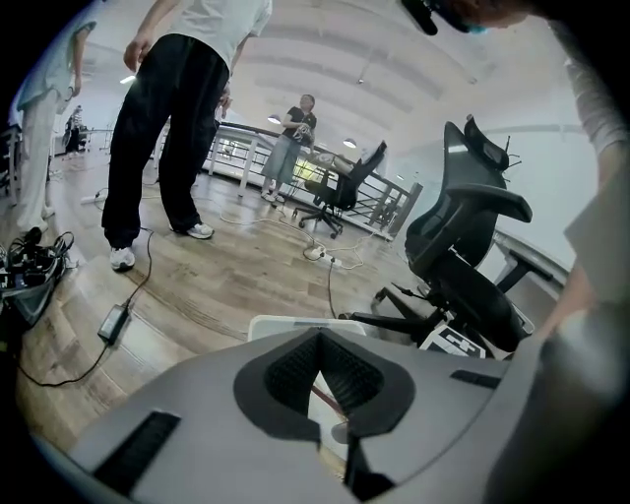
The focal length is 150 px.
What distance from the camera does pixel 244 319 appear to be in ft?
1.46

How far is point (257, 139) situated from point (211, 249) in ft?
4.80

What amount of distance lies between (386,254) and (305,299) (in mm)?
1625

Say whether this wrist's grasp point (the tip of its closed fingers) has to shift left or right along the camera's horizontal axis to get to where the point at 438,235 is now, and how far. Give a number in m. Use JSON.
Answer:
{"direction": "right", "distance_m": 0.314}

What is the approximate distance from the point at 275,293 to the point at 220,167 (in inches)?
116.29

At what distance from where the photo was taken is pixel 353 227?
2556 millimetres

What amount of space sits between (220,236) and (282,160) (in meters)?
1.45

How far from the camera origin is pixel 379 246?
2157 millimetres

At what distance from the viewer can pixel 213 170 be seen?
85.47 inches

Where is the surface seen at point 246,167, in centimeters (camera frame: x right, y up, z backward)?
(-84.8, 102.7, -151.5)

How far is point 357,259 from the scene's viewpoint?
1.33m

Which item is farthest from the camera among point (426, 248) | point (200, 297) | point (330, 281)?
point (330, 281)

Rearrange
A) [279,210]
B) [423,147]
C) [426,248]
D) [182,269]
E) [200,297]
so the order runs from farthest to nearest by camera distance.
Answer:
[423,147]
[279,210]
[182,269]
[200,297]
[426,248]

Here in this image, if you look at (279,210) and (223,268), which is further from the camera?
(279,210)

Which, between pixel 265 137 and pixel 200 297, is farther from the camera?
pixel 265 137

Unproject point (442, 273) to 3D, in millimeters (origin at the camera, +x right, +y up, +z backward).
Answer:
(347, -52, -346)

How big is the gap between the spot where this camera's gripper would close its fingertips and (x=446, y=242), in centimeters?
40.3

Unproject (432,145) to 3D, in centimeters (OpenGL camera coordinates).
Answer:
(219.4, 211.2, -206.1)

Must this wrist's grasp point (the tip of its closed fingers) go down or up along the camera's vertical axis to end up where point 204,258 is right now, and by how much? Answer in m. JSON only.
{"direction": "up", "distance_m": 0.036}

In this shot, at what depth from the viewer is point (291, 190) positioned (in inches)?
94.77

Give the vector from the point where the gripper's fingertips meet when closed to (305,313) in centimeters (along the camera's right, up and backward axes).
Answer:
(-6.0, -18.5, -46.9)

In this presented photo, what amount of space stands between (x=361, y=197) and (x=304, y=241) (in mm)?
2017

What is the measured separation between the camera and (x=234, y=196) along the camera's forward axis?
155.9 centimetres

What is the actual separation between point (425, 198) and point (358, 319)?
294.4cm

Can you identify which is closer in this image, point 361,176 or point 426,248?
point 426,248

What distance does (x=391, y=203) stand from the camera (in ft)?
8.68

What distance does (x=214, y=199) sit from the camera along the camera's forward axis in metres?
1.26
